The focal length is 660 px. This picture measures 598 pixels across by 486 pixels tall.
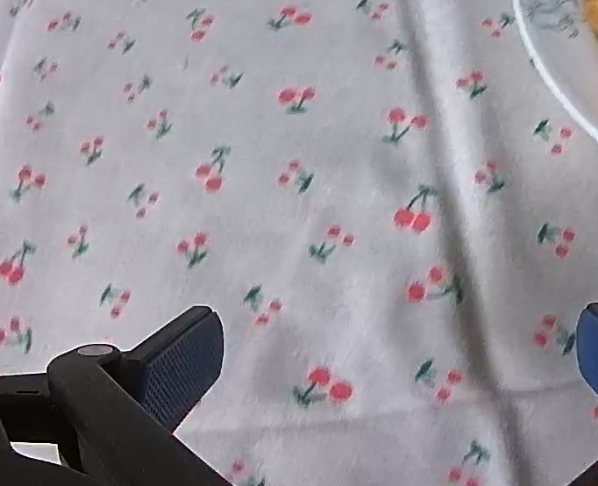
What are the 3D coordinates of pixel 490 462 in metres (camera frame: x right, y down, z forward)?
(0.054, 0.066, 0.178)

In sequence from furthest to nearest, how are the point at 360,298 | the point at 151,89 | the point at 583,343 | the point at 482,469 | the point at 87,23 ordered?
the point at 87,23, the point at 151,89, the point at 360,298, the point at 482,469, the point at 583,343

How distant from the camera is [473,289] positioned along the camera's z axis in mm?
203

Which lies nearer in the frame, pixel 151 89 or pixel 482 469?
pixel 482 469

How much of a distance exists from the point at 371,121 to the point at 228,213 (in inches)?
2.47

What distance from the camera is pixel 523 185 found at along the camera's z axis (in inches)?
8.43

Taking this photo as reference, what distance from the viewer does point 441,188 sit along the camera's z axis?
0.221m

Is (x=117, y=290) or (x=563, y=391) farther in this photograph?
(x=117, y=290)

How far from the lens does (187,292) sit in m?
0.224

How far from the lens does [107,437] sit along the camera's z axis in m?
0.081

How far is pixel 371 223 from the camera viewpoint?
0.221 meters

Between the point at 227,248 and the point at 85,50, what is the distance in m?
0.132

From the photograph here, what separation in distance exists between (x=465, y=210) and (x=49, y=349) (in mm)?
156

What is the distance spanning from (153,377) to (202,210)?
5.11 inches

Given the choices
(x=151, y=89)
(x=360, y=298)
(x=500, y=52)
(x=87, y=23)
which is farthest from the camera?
(x=87, y=23)

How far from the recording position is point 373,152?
0.233m

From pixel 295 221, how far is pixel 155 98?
8.7cm

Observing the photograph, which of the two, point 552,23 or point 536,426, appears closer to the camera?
point 536,426

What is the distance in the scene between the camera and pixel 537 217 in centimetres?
20.8

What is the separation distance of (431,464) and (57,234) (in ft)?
0.528

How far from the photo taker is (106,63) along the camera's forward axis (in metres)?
0.280

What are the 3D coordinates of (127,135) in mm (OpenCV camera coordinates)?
(-71, -42, 259)

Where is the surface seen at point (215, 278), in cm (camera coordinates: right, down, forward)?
(-2.9, 1.2, 22.5)
